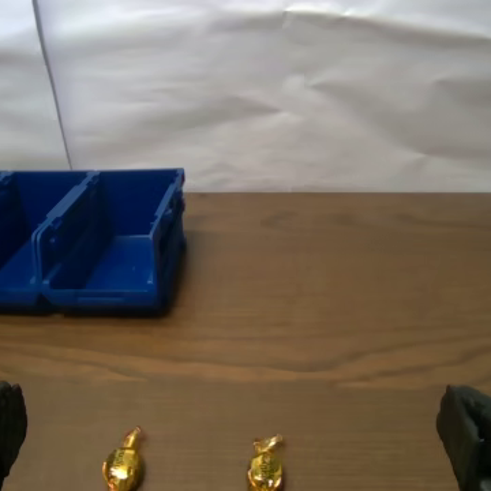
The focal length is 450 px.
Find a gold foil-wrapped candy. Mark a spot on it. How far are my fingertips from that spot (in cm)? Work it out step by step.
Where the fingertips would meet: pixel (237, 387), depth ≈ 9.9 cm
Gold foil-wrapped candy: pixel (122, 465), depth ≈ 26.0 cm
Forward = object depth - fingertip depth = 26.0 - 9.9 = 16.1 cm
Right of the fingertips ≈ -6.7 cm
Down from the fingertips ≈ 9.6 cm
Distance = √(forward² + right² + down²) = √(16.1² + (-6.7)² + 9.6²) = 19.9 cm
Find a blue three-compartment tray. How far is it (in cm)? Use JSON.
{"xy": [49, 240], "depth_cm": 37.4}
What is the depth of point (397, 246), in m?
0.48
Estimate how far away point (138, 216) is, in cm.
49.9
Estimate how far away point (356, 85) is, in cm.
52.9
